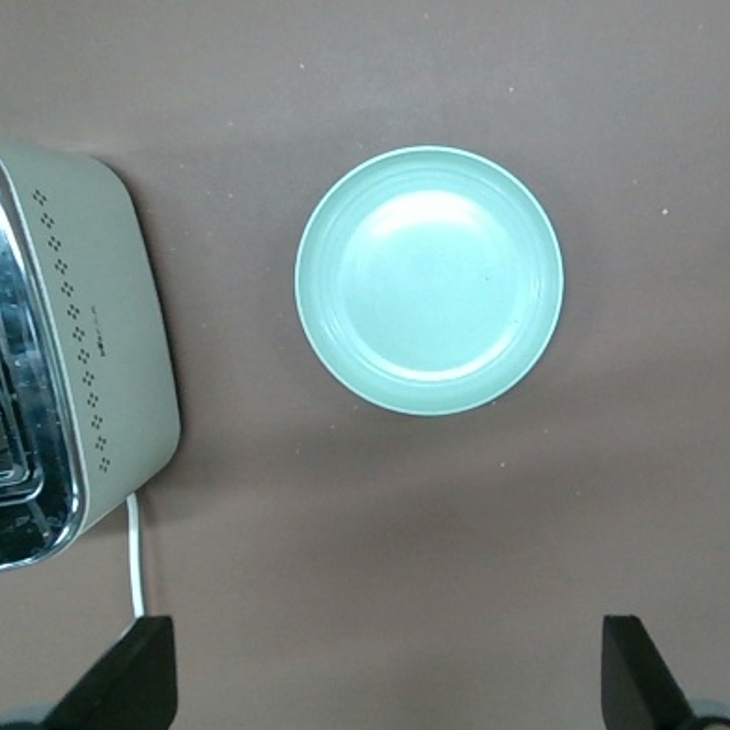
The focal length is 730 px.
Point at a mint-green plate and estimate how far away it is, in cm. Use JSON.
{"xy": [430, 280], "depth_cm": 55.7}
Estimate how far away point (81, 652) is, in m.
0.611
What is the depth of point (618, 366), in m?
0.575
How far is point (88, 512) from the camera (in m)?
0.417
